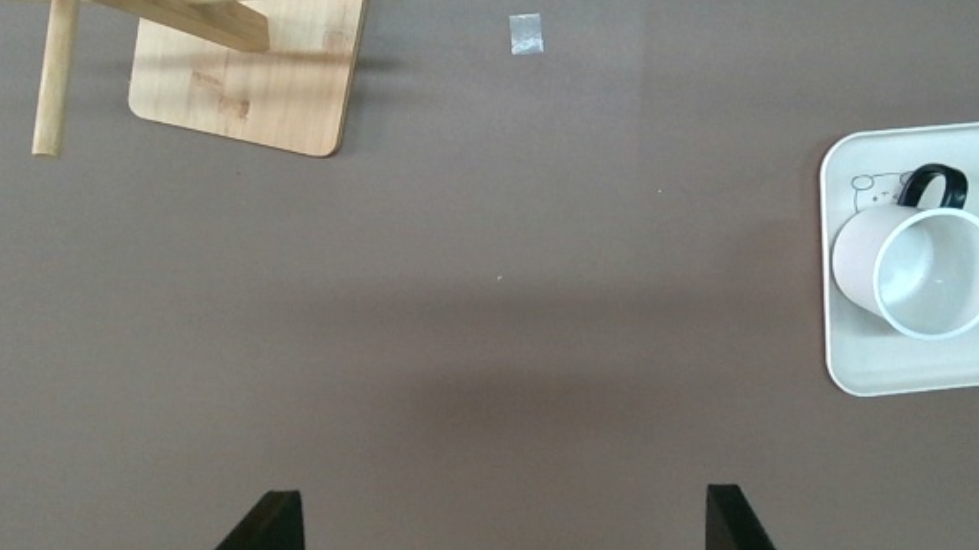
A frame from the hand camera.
Query: Up or down, going by the wrist camera, to point the end effector at the small white scrap at pixel (524, 27)?
Result: Shift up.
Query: Tell me the along-axis distance from the gripper's tips to the small white scrap at pixel (524, 27). Roughly is fine.
Result: 39 cm along the approach axis.
